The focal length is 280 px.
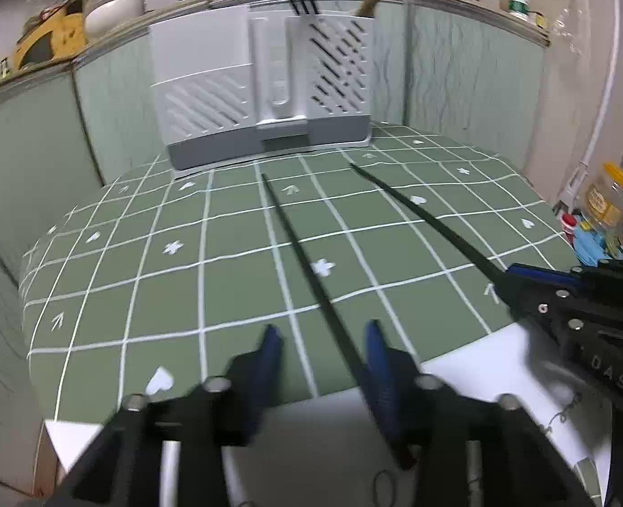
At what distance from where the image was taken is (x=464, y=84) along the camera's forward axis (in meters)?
0.52

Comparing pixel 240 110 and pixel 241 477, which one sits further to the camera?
pixel 240 110

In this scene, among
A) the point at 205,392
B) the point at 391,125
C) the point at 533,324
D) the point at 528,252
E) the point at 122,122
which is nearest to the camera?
the point at 205,392

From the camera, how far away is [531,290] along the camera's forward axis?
0.11 meters

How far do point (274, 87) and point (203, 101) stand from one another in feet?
0.25

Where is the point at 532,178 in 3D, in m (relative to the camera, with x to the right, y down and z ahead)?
(0.680, -0.243, 0.637)

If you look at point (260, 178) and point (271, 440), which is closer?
point (271, 440)

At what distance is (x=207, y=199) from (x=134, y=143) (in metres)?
0.62

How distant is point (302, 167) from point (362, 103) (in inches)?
4.35

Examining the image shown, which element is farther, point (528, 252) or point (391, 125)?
point (391, 125)

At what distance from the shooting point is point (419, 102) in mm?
568

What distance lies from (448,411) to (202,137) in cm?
30.3

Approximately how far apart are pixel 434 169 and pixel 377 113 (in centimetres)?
42.0

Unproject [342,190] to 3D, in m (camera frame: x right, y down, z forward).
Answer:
(0.026, -0.054, 0.232)

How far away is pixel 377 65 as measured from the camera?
0.53m

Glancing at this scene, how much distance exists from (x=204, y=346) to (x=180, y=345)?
0.01 metres

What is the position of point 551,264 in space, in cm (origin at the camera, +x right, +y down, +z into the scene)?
(18.5, 0.6, 15.5)

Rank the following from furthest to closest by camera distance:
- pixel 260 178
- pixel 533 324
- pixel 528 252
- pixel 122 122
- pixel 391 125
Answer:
pixel 122 122
pixel 391 125
pixel 260 178
pixel 528 252
pixel 533 324

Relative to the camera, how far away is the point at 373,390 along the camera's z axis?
98mm

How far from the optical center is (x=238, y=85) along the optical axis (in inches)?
9.36

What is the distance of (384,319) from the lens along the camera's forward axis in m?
0.13

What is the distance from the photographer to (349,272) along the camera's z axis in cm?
15.9

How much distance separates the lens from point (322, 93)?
0.874 feet
